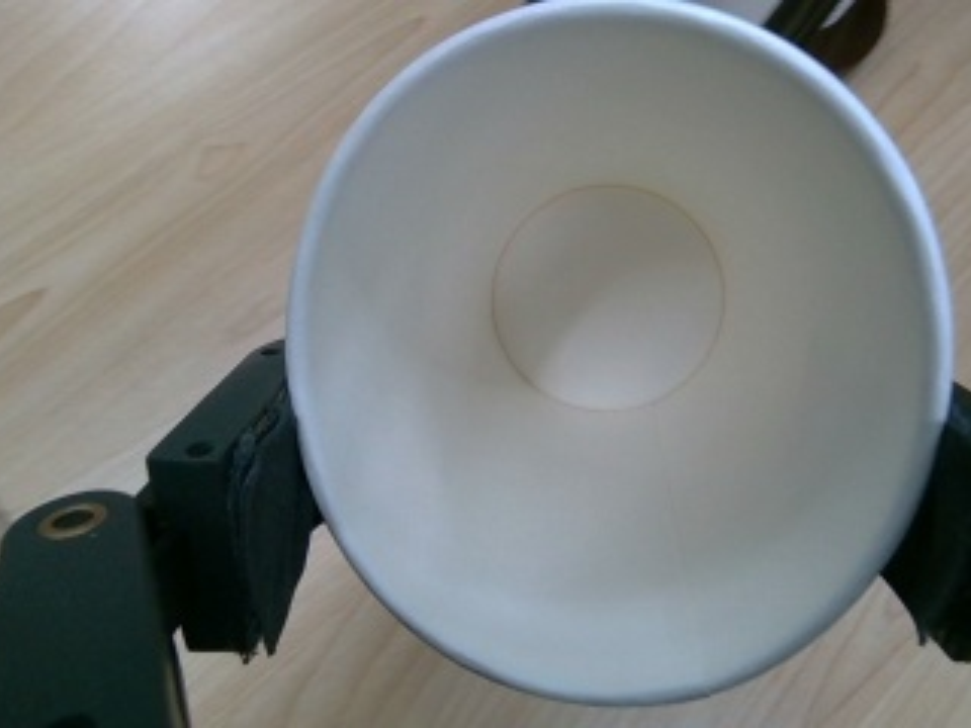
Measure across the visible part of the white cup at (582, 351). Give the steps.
True span ~ 7.7 cm
Edge pixels: (289, 351), (951, 351)
Apparent span = 951 - 289 = 662 px
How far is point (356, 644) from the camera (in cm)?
20.0
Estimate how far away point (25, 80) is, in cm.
23.8
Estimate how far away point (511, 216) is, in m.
0.118
